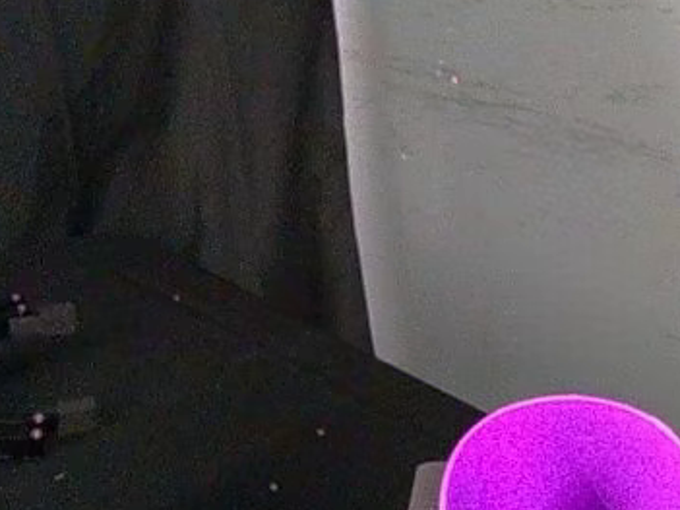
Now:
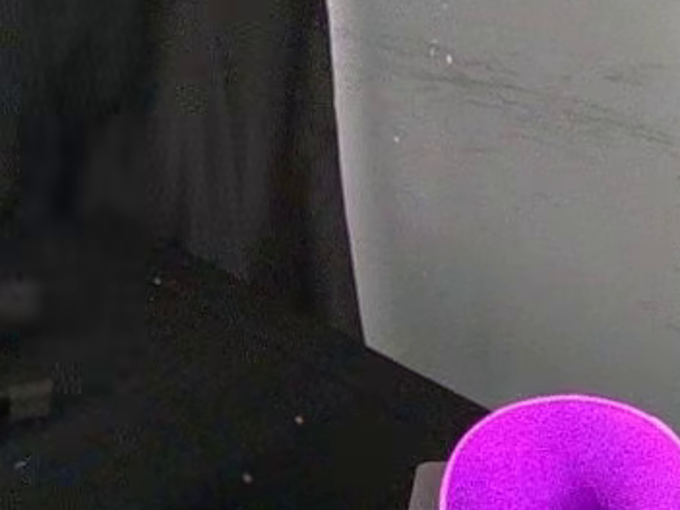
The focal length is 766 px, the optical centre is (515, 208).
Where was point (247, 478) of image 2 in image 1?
[273, 486]
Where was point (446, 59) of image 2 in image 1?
[452, 80]
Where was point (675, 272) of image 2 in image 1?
[676, 284]
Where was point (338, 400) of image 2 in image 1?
[354, 411]
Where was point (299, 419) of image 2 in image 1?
[318, 430]
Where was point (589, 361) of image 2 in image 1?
[594, 372]
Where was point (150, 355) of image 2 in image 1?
[172, 370]
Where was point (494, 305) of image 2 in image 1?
[500, 318]
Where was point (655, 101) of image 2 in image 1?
[655, 120]
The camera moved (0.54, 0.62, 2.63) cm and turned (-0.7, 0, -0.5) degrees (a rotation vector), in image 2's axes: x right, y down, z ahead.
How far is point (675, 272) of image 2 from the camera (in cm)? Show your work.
Match in image 1: (676, 284)
Lens distortion: small
With the camera's turn undone = (676, 284) rotated by (0.7, 0, 0.5) degrees = (675, 276)
Shift in y = 276 − 272 = 4 px, too small to triangulate
Depth ≈ 76.3 cm
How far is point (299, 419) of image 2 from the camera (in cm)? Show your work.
Match in image 1: (318, 430)
Lens distortion: small
With the camera's turn undone = (318, 430) rotated by (0.7, 0, 0.5) degrees = (317, 418)
Shift in x = 317 − 299 = 18 px
Pixels from centre = 317 − 515 = -198 px
Depth = (focal length × move right − pixels from centre × move ahead) ÷ shift = (766 × 0.54 − (-198) × 2.63) ÷ 18 = (413.64 − (-520.74)) ÷ 18 = 934.38 ÷ 18 = 51.9 cm
